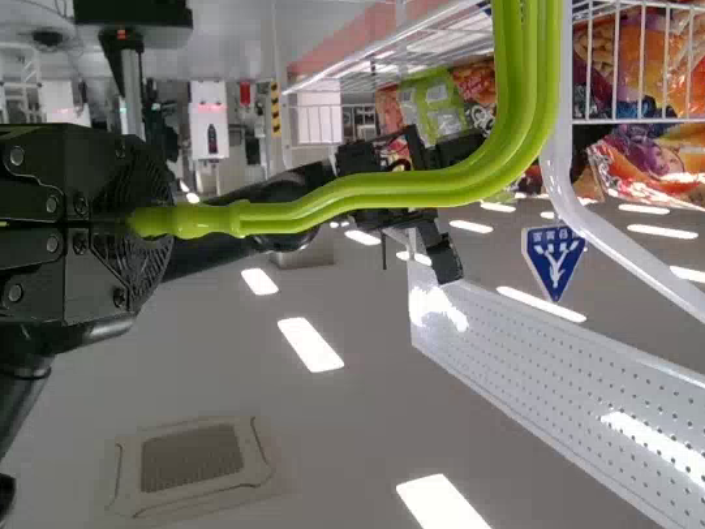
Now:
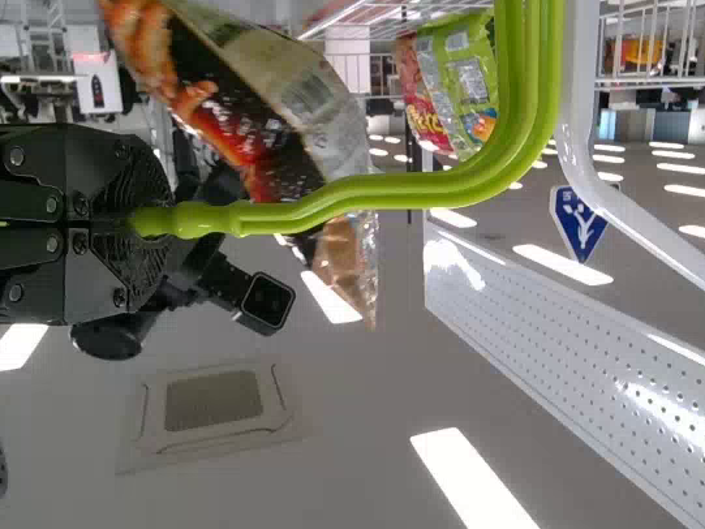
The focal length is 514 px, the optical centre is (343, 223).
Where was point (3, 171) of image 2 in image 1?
on the gripper
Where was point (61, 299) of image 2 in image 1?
on the gripper
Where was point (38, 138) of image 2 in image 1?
on the gripper
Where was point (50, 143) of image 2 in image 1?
on the gripper
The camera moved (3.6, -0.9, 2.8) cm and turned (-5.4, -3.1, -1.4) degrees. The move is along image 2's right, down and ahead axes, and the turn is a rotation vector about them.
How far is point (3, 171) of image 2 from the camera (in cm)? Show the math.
In image 1: it moves with the camera, so can't triangulate
Estimated depth ≈ 13.0 cm
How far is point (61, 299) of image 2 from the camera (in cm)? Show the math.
In image 1: it moves with the camera, so can't triangulate
Estimated depth ≈ 14.8 cm
